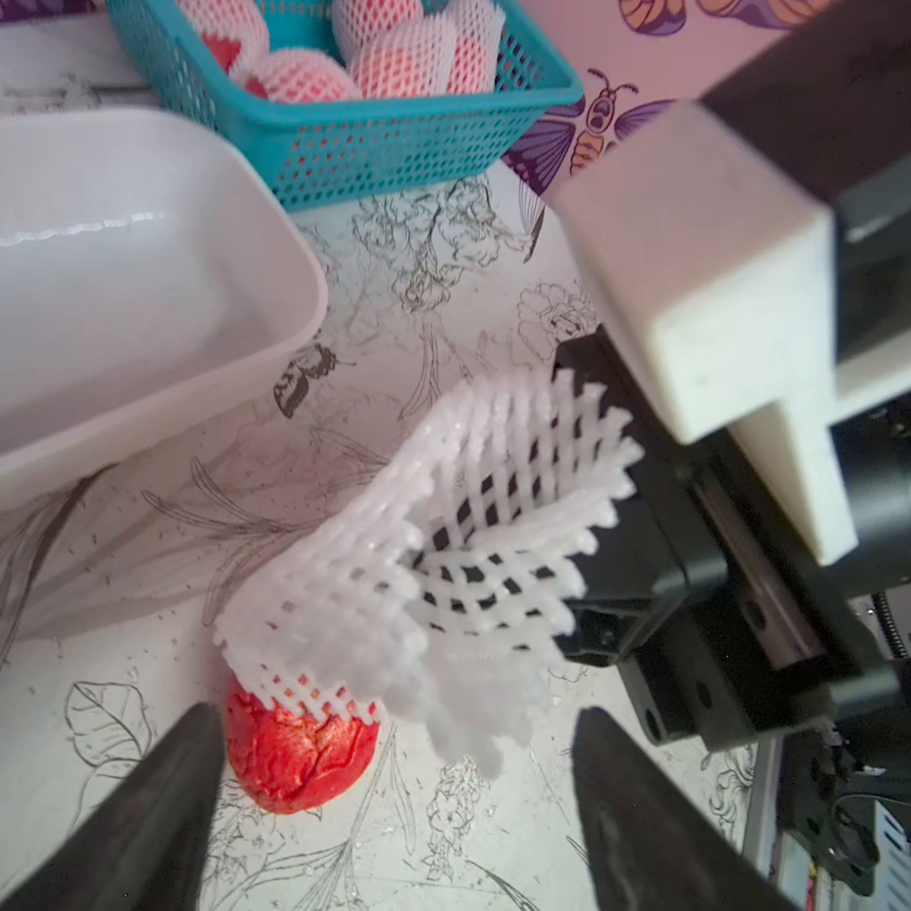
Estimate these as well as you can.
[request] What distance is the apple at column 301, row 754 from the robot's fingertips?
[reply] 11.7 centimetres
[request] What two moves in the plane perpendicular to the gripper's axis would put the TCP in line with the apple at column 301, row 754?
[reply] left: 3.8 centimetres, down: 9.4 centimetres
